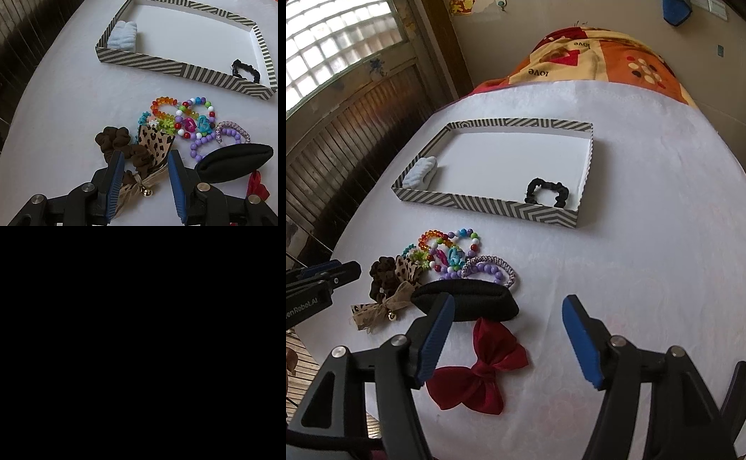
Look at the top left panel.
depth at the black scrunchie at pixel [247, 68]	11 in
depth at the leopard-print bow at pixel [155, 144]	9 in
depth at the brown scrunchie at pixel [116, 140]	8 in
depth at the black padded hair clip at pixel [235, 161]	7 in
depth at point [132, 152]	8 in
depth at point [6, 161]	8 in
